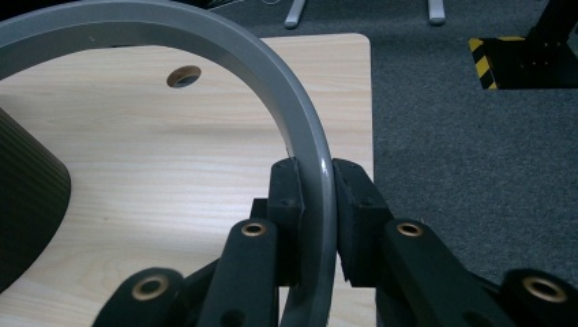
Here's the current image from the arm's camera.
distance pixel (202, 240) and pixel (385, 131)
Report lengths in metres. 0.975 m
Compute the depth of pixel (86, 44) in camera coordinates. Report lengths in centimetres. 16.2 cm
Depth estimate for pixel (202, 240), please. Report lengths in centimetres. 25.5 cm
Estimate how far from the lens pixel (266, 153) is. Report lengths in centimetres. 30.3 cm
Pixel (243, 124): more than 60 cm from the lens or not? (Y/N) N
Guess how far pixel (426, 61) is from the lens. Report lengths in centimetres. 130.0 cm
